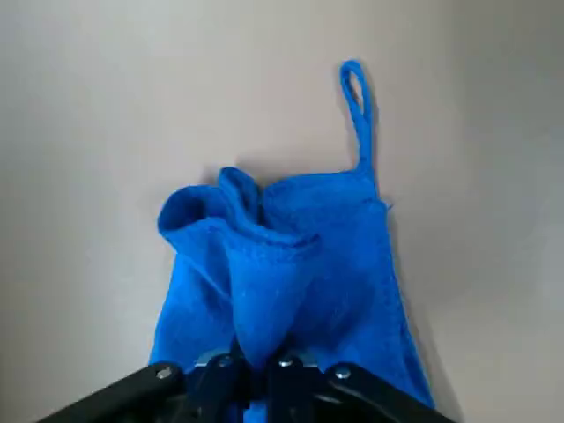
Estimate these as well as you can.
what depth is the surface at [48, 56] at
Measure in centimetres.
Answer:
17.4 centimetres.
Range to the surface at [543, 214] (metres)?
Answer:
0.136 metres.
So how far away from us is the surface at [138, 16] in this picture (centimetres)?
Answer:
16.3 centimetres.
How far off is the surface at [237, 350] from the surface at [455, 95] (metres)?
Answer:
0.131 metres.
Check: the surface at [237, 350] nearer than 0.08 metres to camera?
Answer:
Nope.
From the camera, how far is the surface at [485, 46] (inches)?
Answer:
5.4 inches.
